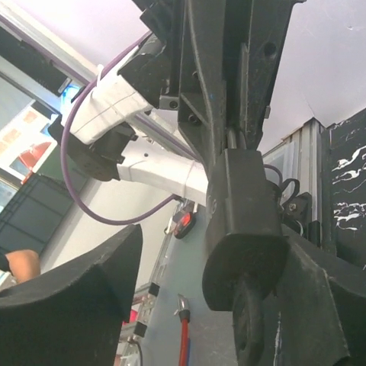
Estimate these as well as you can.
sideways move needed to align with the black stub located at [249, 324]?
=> Right 1.4 centimetres
